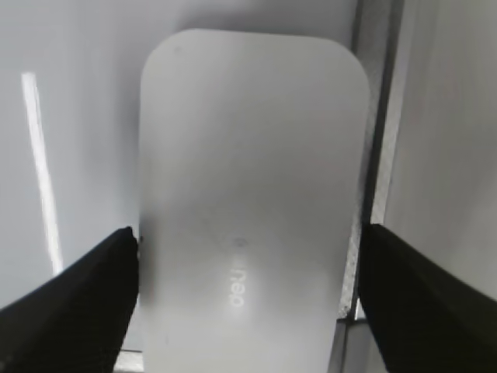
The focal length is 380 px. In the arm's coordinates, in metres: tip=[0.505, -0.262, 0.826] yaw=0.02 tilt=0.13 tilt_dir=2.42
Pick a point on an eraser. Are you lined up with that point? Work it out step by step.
Eraser: pixel (248, 202)
Going straight down, the gripper lands at: (246, 252)
Gap right in the picture ~ 0.000 m
Gap up in the picture ~ 0.018 m
Picture right, in the arm's axes = (cos(yaw), sin(yaw)) = (cos(0.02), sin(0.02)) = (1.000, 0.020)
Picture up, in the arm's axes = (-sin(yaw), cos(yaw)) = (-0.020, 1.000)
Move = gap right * picture right + gap up * picture up = 0.000 * (1.000, 0.020) + 0.018 * (-0.020, 1.000) = (0.000, 0.018) m
New position = tip + move = (0.505, -0.262) + (0.000, 0.018) = (0.505, -0.244) m
Length of the move = sqrt(0.000**2 + 0.018**2) = 0.018 m
Lined up (within 0.02 m)? 0.018 < 0.02, so yes
